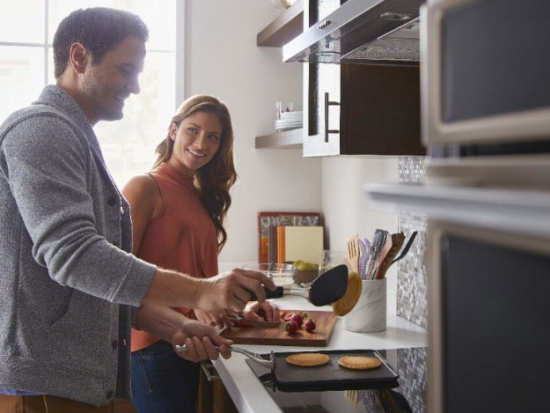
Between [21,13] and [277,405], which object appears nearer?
[277,405]

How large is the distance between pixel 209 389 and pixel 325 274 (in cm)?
54

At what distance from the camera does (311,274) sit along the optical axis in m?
2.86

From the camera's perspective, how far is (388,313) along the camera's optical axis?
2.42 meters

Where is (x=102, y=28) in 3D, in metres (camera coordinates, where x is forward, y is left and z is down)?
(1.56, 0.36, -0.37)

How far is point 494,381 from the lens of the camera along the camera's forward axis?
24.3 inches

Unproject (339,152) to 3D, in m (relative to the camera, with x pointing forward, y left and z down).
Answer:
(1.95, -0.17, -0.14)

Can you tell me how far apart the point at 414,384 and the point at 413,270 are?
738 mm

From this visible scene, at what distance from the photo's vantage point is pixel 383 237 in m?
2.13

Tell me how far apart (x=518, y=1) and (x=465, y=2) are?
6 centimetres

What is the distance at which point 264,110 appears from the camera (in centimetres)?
337

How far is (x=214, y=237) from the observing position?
2.32 meters

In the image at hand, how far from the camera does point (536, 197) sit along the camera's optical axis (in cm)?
43

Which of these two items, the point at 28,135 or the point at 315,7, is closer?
the point at 28,135

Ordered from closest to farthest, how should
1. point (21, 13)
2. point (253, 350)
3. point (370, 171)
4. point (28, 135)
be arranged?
point (28, 135) < point (253, 350) < point (370, 171) < point (21, 13)

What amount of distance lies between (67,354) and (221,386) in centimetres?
53

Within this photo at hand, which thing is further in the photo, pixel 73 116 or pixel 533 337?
pixel 73 116

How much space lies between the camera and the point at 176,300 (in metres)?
1.46

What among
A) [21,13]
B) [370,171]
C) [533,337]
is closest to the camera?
[533,337]

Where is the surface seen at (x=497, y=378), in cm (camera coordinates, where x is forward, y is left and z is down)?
(61, -19, 15)

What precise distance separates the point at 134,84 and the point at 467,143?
116 centimetres

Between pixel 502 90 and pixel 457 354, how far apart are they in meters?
0.25

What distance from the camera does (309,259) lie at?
10.6 ft
